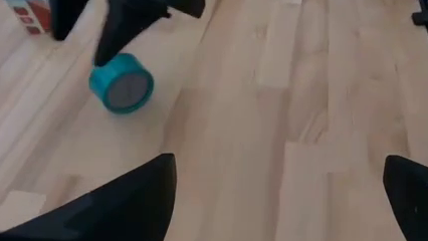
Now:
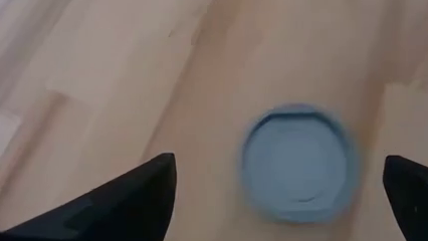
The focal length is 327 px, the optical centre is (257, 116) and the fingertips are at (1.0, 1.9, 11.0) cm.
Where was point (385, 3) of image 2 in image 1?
[280, 97]
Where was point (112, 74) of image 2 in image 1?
[110, 159]
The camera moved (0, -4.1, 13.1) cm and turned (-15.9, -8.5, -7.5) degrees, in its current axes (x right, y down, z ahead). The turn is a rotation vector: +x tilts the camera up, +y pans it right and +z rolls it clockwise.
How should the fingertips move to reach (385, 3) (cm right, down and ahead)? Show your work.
Same point in image 1: (280, 97)
Lens distortion: small
Corrected for the turn = (280, 97) rotated by (15.9, 8.5, 7.5) degrees = (341, 7)
Parallax in x = 341 - 385 = -44 px
Pixels from centre = 341 - 257 = 84 px
Depth = (focal length × move right - pixels from centre × move ahead) / parallax = (327 × 0 - 84 × 13.1) / (-44) = (0 - 1100.4) / (-44) = -1100.4 / (-44) = 25.0 cm
Right of the camera ≈ 9.9 cm
Down from the camera ≈ -8.8 cm
From the fingertips = (right, down, depth) - fingertips = (9.9, -8.8, 25.0) - (1.0, 1.9, 11.0) = (8.9, -10.7, 14.0) cm
Between the fingers? no
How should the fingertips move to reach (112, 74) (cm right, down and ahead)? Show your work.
Same point in image 1: (110, 159)
Lens distortion: small
Corrected for the turn = (110, 159) rotated by (15.9, 8.5, 7.5) degrees = (166, 52)
Parallax in x = 166 - 112 = 54 px
Pixels from centre = 166 - 257 = -91 px
Depth = (focal length × move right - pixels from centre × move ahead) / parallax = (327 × 0 - (-91) × 13.1) / 54 = (0 - (-1192.1)) / 54 = 1192.1 / 54 = 22.1 cm
Right of the camera = (x - centre x) × depth / focal length = (112 - 257) × 22.1 / 327 = -9.8 cm
Down from the camera = (y - centre y) × depth / focal length = (74 - 116) × 22.1 / 327 = -2.8 cm
From the fingertips = (right, down, depth) - fingertips = (-9.8, -2.8, 22.1) - (1.0, 1.9, 11.0) = (-10.8, -4.7, 11.1) cm
Between the fingers? no
